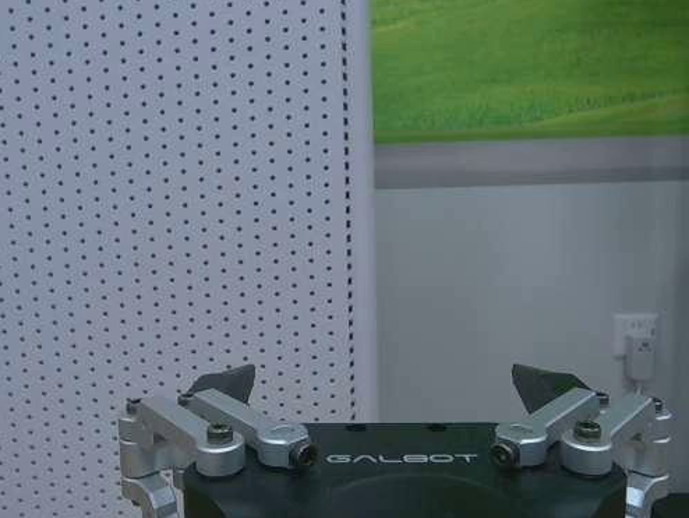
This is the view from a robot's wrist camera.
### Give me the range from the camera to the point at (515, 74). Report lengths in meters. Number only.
0.998

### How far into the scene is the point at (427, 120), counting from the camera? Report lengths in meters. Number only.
1.014

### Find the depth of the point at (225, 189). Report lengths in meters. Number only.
0.516

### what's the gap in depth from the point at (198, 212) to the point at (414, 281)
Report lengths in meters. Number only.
0.535

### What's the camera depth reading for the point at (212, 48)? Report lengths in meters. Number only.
0.502

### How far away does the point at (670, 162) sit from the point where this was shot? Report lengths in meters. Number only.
1.009

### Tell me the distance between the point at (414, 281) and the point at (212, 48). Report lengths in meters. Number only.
0.653

